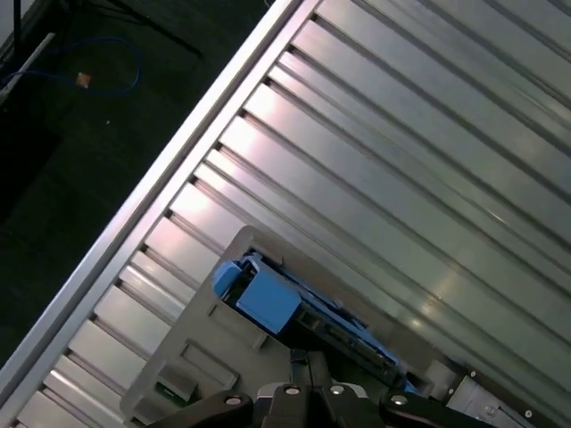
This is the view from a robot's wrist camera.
What's the range from the camera to the disk at (266, 299)? Report lengths in m.

0.174m

how far is the spot at (136, 275) from the disk at (266, 299) in real life
Report lengths in m.

0.203m

Estimate how far the spot at (90, 119) lies from the spot at (301, 199) in the physical scene. Report lengths in m.

1.086m

How much distance lies between the spot at (166, 89) and the spot at (351, 169), point to point? Report lengths in m.

1.007m

